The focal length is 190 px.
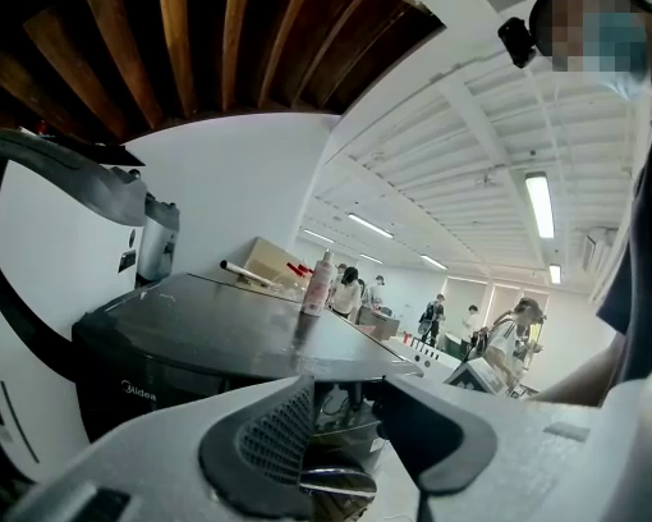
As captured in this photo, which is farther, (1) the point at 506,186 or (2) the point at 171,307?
(1) the point at 506,186

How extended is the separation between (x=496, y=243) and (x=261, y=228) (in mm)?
4288

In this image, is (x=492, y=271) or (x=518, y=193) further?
(x=492, y=271)

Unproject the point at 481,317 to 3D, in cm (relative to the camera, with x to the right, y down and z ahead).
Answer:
(388.1, 136.2, 379.9)

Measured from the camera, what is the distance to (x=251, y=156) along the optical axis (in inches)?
59.25

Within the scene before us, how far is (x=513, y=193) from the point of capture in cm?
150.0

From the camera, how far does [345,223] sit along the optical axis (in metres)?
5.098

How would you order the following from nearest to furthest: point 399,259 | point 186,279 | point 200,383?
point 200,383 → point 186,279 → point 399,259

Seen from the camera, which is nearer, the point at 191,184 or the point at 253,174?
the point at 191,184

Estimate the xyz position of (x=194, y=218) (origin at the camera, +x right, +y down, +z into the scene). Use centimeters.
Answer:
(-101.2, -34.6, 138.0)

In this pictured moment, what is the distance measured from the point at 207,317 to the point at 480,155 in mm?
2600

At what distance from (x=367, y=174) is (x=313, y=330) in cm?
289.9

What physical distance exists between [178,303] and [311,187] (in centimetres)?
182.3

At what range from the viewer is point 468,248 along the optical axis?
400.8 centimetres

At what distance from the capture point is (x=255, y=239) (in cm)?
162.5

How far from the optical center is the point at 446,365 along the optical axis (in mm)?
2232

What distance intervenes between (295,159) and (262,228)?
2.269 feet

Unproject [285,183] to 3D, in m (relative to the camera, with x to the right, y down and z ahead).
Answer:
(-0.362, -0.686, 1.686)

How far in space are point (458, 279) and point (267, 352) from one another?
5.647m

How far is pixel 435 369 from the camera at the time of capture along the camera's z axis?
2277mm

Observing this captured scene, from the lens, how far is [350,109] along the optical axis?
1.535m

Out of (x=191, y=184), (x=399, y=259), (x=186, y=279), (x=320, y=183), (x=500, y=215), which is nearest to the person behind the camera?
(x=186, y=279)

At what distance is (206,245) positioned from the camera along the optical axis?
144.5 cm
